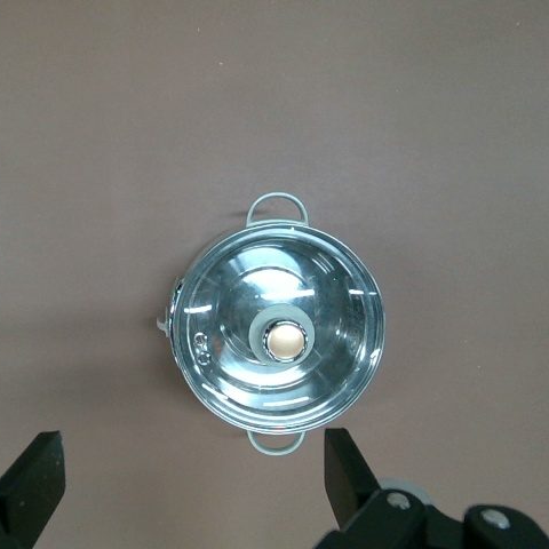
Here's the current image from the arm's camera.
Operator: Is the pot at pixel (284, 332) beyond where the jaws end up after a 0.6 m advance along their pointing direction? True or false?
Robot: False
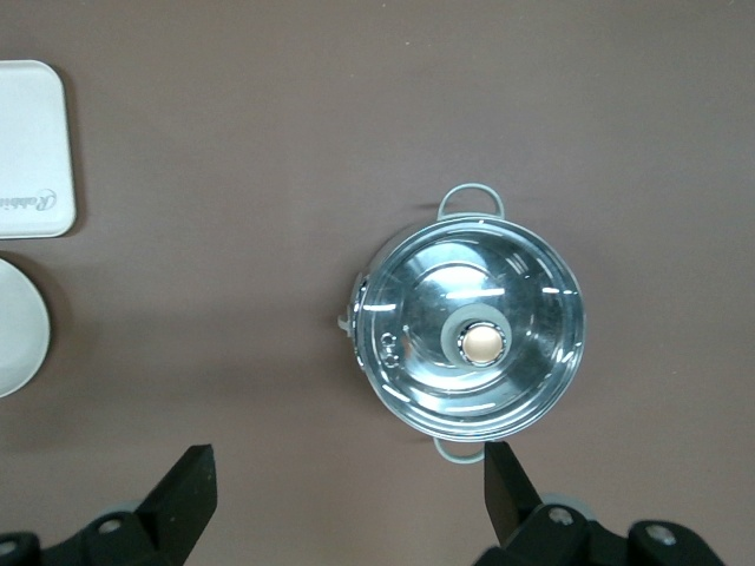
Operator: Is the pot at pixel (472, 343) beyond where the jaws end up after a 0.5 m advance along their pointing direction? True or false?
Robot: False
